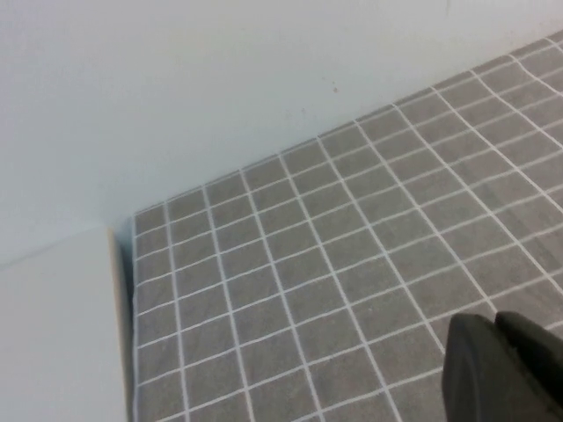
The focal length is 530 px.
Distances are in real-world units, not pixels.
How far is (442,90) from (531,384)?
60.1 centimetres

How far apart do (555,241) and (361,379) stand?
0.638 ft

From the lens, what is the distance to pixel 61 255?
0.624 m

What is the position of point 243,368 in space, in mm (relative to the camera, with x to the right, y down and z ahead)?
(-28, 123, 433)

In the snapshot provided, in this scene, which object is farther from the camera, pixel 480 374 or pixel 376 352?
pixel 376 352

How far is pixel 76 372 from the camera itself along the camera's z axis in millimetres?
483

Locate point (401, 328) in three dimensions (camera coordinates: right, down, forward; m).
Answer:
(0.096, 0.086, 0.416)

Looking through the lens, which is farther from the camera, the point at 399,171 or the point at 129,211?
the point at 129,211

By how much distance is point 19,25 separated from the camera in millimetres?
465

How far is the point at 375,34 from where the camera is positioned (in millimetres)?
572

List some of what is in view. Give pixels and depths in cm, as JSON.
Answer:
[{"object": "wall", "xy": [221, 80], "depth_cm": 55.7}]

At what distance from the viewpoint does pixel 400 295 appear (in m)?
0.439

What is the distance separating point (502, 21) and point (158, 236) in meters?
0.458

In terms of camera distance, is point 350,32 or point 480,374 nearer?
point 480,374

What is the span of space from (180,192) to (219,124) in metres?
0.103

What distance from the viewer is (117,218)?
641 millimetres

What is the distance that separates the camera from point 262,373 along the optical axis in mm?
425

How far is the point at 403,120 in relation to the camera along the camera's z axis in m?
0.615
